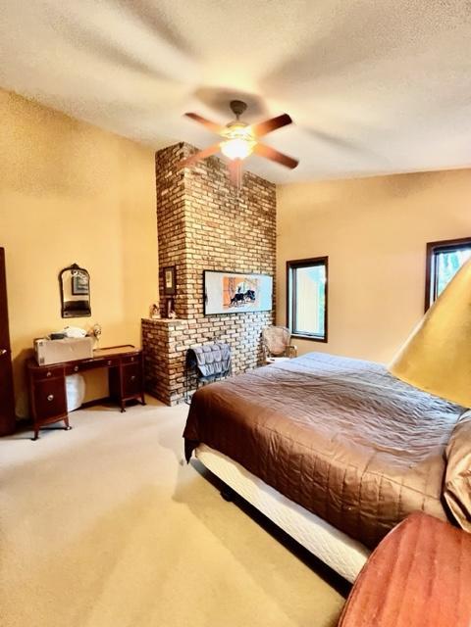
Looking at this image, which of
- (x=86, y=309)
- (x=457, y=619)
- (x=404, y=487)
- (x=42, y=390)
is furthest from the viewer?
(x=86, y=309)

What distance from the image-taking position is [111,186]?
146 inches

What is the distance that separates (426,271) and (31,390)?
14.7 feet

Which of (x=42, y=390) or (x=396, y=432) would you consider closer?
(x=396, y=432)

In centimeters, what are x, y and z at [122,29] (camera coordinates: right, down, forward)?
(-75, -188, 189)

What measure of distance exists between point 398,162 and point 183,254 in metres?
2.66

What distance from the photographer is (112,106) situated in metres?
2.92

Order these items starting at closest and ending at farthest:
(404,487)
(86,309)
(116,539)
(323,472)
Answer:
(404,487) < (323,472) < (116,539) < (86,309)

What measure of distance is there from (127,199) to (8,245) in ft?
5.00

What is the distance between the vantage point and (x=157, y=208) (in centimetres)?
418

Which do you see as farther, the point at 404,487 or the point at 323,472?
the point at 323,472

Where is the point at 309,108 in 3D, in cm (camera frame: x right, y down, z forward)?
(61, -170, 236)

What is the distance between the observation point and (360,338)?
13.2 ft

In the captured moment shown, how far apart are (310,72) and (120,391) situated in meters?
3.60

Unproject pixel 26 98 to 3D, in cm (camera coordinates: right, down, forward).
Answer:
(-214, -220, 292)

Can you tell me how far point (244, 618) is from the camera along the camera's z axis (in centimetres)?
130

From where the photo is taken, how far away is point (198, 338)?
3977 mm

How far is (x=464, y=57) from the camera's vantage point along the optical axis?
60.3 inches

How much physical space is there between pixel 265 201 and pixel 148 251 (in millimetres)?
2144

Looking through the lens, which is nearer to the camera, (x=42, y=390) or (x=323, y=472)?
(x=323, y=472)

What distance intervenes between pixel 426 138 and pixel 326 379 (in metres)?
2.18

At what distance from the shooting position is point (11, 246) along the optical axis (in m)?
3.02

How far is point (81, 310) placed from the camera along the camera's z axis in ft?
11.6
